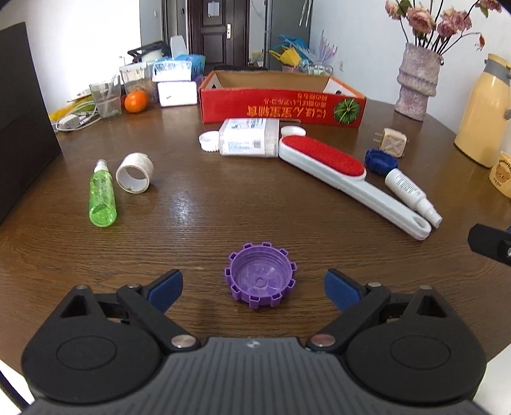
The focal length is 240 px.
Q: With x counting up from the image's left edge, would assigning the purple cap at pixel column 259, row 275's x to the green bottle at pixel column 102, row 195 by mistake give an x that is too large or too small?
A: Too large
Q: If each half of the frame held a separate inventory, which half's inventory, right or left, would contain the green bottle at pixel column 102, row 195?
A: Left
